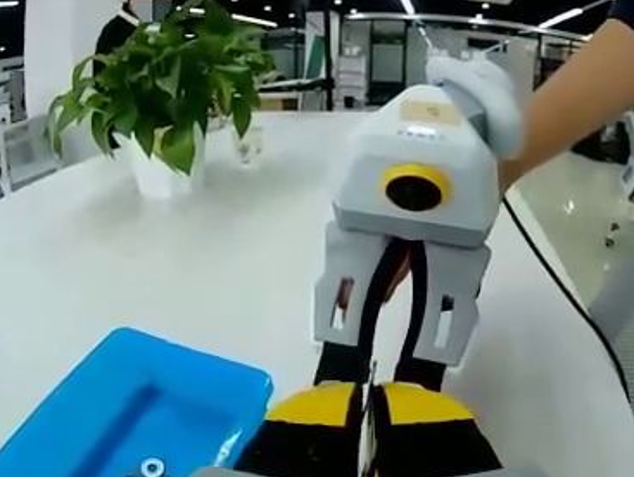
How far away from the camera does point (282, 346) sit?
0.914ft

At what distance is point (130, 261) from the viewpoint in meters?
0.40

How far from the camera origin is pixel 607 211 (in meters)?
2.51

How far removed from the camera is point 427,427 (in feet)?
0.26

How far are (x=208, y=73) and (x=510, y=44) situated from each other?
5.83 m

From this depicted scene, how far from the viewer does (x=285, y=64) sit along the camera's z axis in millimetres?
5158

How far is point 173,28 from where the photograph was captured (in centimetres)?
49.4

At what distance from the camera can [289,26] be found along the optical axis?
4820 mm

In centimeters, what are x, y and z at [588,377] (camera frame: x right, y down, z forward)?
(20.0, 11.1, 20.6)

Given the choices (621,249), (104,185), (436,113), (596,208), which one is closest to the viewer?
(436,113)

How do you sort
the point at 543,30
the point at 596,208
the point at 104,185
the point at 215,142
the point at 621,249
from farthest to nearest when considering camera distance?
the point at 543,30, the point at 596,208, the point at 621,249, the point at 215,142, the point at 104,185

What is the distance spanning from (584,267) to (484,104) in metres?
2.29

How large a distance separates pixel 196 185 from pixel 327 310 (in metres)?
0.54

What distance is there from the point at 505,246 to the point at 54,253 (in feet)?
2.00

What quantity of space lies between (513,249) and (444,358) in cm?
31.2

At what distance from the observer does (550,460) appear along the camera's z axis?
0.16 m

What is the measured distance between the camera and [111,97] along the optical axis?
0.46 m

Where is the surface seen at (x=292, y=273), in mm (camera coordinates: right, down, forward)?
(-25, 37, 378)

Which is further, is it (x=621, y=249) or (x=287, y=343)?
(x=621, y=249)

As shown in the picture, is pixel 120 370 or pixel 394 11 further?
pixel 394 11

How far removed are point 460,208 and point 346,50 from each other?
586.7 cm

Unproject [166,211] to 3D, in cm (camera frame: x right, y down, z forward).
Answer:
(-24.1, -4.0, 54.8)
